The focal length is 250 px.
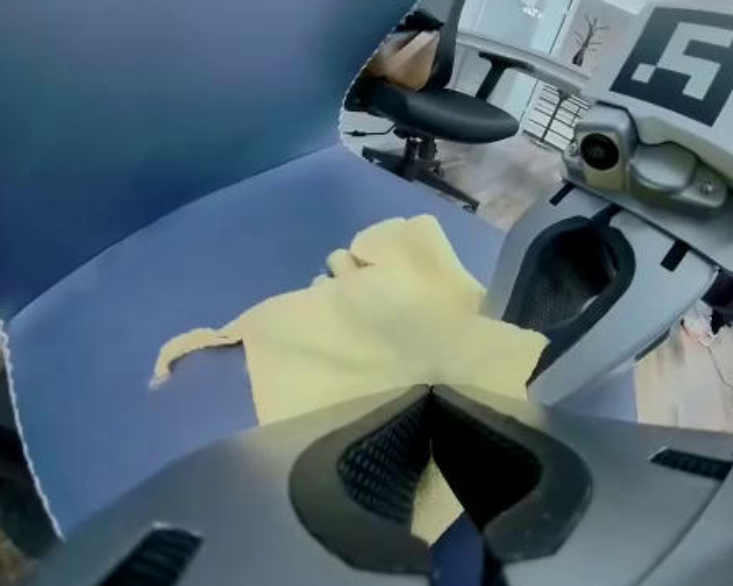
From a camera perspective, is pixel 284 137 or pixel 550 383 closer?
pixel 550 383

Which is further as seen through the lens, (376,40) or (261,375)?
(376,40)

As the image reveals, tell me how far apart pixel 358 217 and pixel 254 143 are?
11.5cm

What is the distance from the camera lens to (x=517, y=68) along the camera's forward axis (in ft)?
1.77

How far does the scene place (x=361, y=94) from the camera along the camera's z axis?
0.59m

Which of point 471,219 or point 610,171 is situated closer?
point 610,171

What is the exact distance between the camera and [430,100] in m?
0.53

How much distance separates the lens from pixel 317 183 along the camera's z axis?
21.5 centimetres

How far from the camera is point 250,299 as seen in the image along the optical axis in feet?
0.46

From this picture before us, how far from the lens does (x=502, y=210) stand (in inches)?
40.99

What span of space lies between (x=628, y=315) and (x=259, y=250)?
0.644 feet

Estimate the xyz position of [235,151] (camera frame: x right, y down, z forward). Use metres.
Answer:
(-0.114, -0.112, 0.183)

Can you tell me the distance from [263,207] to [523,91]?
11.022 ft

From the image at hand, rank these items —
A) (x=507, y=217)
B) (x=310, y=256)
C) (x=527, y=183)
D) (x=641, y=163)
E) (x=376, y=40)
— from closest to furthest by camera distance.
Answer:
(x=641, y=163), (x=310, y=256), (x=376, y=40), (x=507, y=217), (x=527, y=183)

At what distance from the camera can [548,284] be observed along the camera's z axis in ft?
0.34

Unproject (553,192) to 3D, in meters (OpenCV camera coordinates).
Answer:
(0.100, -0.054, 0.102)

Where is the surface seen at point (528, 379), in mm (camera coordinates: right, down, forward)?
(62, 36, 82)

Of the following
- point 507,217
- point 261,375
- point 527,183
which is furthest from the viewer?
point 527,183

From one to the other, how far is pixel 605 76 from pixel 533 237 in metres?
0.09

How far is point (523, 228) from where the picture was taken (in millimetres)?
110

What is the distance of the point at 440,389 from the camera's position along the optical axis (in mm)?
100

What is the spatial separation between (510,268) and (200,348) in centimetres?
16.2

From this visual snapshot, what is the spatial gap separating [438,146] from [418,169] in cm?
81.1
